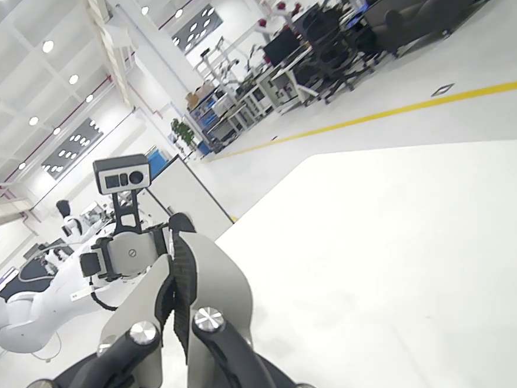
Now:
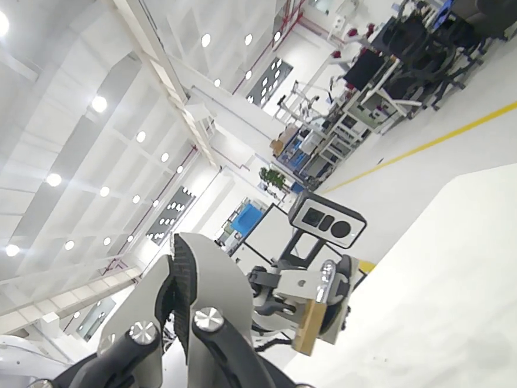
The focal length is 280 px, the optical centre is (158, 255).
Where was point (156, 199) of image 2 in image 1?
[58, 126]
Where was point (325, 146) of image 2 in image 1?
[234, 112]
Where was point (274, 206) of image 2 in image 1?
[178, 159]
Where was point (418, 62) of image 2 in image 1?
[325, 55]
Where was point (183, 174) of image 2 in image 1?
[92, 104]
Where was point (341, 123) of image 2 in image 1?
[251, 93]
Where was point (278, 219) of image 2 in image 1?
[180, 172]
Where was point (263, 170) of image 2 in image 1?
[175, 121]
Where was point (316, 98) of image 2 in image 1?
[236, 61]
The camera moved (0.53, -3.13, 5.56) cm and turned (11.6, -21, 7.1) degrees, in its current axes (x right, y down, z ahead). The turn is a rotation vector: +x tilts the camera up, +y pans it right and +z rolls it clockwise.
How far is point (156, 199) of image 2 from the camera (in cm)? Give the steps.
Match in image 1: (58, 126)
Lens distortion: small
With the camera's turn undone = (58, 126) rotated by (-11.6, 21, -7.1) degrees = (158, 201)
Disparity in x = 158 - 156 = 2 px, too small to triangulate
Depth ≈ 700.9 cm
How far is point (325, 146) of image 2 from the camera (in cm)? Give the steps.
Match in image 1: (234, 112)
Lens distortion: small
With the camera's turn undone = (234, 112) rotated by (-11.6, 21, -7.1) degrees = (331, 145)
Disparity in x = 331 - 325 = 6 px, too small to triangulate
Depth ≈ 580.6 cm
